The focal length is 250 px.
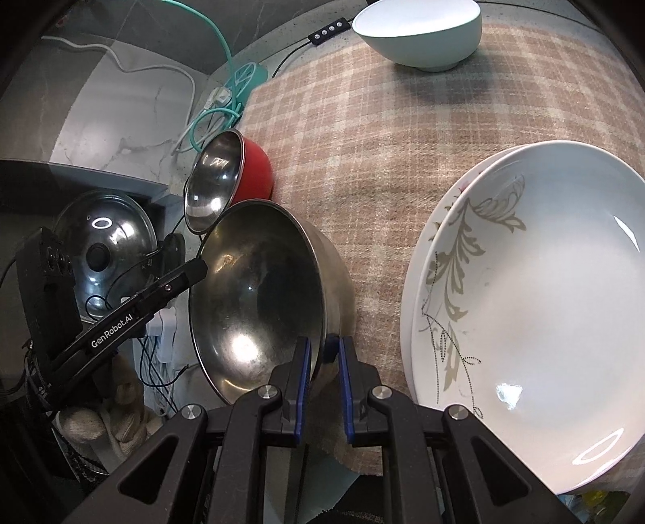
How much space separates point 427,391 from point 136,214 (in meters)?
0.638

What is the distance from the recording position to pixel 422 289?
10.9 cm

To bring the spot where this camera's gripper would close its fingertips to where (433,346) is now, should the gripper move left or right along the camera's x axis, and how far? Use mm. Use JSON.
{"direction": "right", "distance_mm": 54}

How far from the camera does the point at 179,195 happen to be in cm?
41.6

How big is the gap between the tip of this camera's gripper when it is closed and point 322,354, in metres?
0.018

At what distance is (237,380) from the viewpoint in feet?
0.555

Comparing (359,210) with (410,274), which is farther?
(359,210)

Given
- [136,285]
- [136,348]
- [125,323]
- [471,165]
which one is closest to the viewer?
[125,323]

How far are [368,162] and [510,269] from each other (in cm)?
13.3

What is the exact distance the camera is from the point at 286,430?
0.065 metres

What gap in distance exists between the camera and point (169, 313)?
1.415ft

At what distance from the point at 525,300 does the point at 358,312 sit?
12.0 cm

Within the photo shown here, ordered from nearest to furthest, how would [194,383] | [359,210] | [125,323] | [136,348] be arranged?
[125,323]
[359,210]
[194,383]
[136,348]

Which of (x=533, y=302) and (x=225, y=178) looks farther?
(x=225, y=178)

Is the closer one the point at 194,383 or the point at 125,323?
the point at 125,323

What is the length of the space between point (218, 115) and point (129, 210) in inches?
11.95

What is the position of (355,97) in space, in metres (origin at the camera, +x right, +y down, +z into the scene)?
(0.031, -0.174, 0.190)

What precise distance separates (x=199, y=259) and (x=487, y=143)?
0.231m

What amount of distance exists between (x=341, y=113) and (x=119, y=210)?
55.0 cm

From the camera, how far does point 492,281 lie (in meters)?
0.111

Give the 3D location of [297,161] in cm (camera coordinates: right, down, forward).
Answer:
(-2.5, -11.7, 22.6)

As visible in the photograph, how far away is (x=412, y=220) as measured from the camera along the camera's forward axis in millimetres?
166

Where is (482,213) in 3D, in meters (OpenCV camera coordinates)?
(0.079, -0.032, 0.102)

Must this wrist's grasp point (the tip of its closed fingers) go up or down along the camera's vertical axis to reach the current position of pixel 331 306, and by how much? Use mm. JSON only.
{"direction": "up", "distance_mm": 24}

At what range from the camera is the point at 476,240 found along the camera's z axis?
0.353ft

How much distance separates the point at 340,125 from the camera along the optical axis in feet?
0.653

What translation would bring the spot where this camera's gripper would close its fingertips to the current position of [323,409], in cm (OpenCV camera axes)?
(-0.1, 8.0, 7.2)
